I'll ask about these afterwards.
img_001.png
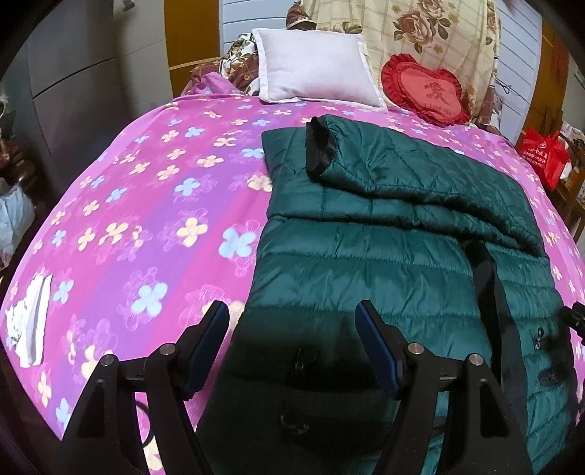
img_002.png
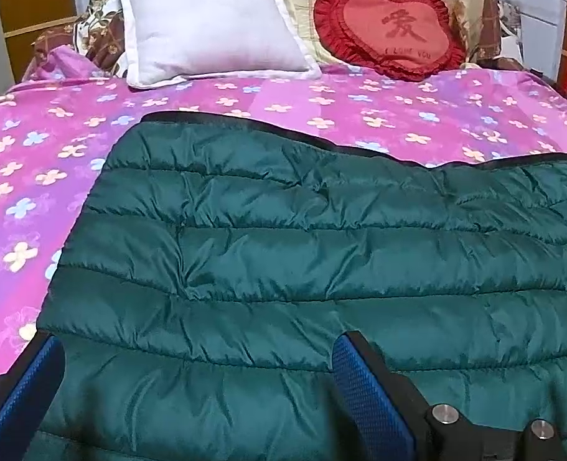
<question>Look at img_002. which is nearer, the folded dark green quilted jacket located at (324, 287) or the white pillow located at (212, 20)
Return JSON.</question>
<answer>{"answer": "folded dark green quilted jacket"}</answer>
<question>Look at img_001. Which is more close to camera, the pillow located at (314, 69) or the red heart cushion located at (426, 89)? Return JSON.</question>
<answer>{"answer": "pillow"}</answer>
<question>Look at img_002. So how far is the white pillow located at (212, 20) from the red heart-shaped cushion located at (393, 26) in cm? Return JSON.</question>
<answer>{"answer_cm": 50.9}</answer>
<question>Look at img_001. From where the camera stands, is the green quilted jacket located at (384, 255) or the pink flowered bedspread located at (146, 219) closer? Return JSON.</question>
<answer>{"answer": "green quilted jacket"}</answer>
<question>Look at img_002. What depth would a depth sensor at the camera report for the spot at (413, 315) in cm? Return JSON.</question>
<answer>{"answer_cm": 16.3}</answer>
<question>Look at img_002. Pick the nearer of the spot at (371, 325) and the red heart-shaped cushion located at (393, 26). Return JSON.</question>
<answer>{"answer": "spot at (371, 325)"}</answer>
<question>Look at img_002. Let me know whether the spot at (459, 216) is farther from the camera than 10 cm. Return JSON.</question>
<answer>{"answer": true}</answer>
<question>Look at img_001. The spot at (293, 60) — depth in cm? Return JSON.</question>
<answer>{"answer_cm": 52.0}</answer>
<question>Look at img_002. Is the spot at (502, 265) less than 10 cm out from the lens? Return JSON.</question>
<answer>{"answer": false}</answer>
